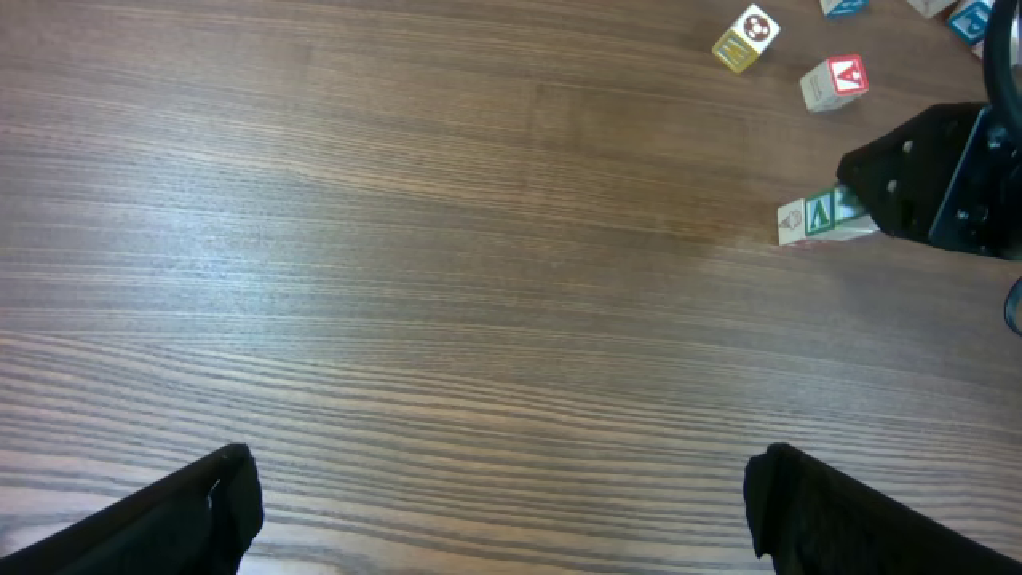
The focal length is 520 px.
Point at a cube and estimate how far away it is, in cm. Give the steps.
Location: (835, 82)
Opposite edges: (825, 59), (841, 106)
Apparent span = √((841 - 825)² + (106 - 59)²) = 50 px
Actual span ≈ 3.9 cm
Distance = focal length · actual span / apparent span = 520 · 3.9 / 50 = 40.6 cm
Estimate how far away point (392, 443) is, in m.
0.34
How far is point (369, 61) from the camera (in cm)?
37.4
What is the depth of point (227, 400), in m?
0.33
